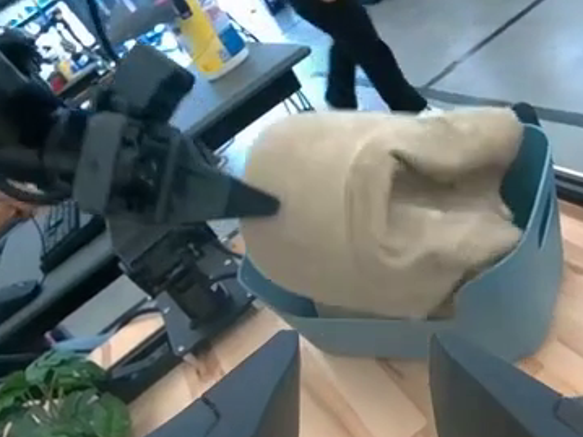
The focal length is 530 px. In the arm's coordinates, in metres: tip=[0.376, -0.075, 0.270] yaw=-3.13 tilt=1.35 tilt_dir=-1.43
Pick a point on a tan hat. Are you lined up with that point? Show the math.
Tan hat: at (405, 203)
Where the gripper would land if lowered vertically: below the image
Offset right in the image ~ -0.006 m
Offset up in the image ~ 0.250 m
Image right, in the arm's axes = (cos(yaw), sin(yaw)) = (cos(-3.13), sin(-3.13)) = (-1.000, -0.012)
Image up, in the arm's axes = (-sin(yaw), cos(yaw)) = (0.012, -1.000)
Move = offset right * image right + offset up * image up = -0.006 * (-1.000, -0.012) + 0.250 * (0.012, -1.000) = (0.009, -0.250) m
Goal = tip + move = (0.376, -0.075) + (0.009, -0.250) = (0.385, -0.325) m
Distance to move = sqrt(0.009**2 + (-0.250)**2) = 0.250 m
Lined up (within 0.02 m)? 0.250 >= 0.02, so no
